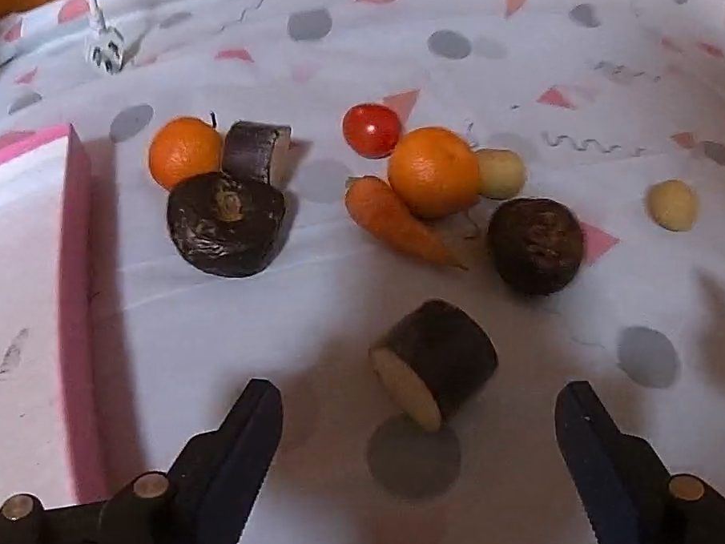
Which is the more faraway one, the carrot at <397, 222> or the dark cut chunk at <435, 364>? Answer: carrot
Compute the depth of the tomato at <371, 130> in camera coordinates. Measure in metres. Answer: 0.234
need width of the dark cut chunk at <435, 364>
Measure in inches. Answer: 1.4
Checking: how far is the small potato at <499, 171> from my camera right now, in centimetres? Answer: 22.2
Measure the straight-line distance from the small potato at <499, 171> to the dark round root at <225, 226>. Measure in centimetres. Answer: 12.2
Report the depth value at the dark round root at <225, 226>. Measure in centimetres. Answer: 17.8
